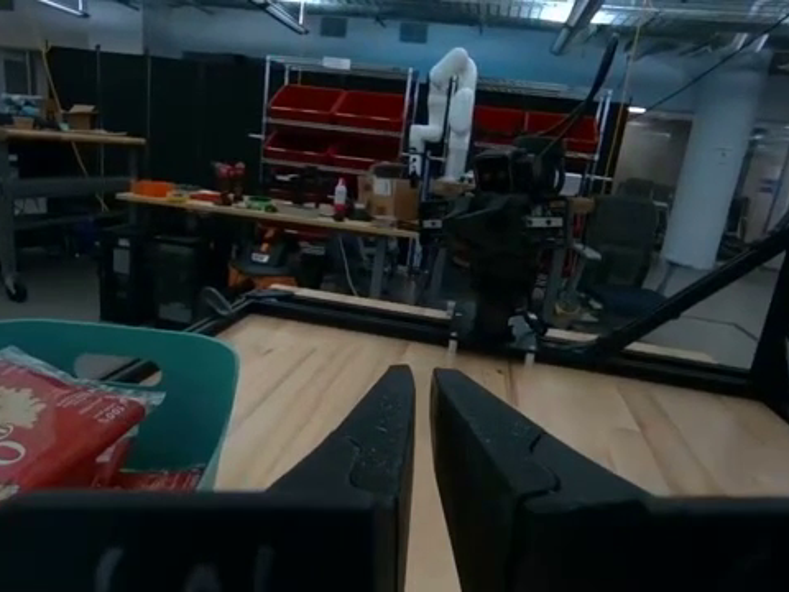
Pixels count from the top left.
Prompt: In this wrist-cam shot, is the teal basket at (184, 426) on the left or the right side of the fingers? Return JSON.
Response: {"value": "left"}

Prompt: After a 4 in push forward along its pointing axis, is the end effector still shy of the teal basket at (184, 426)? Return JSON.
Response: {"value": true}

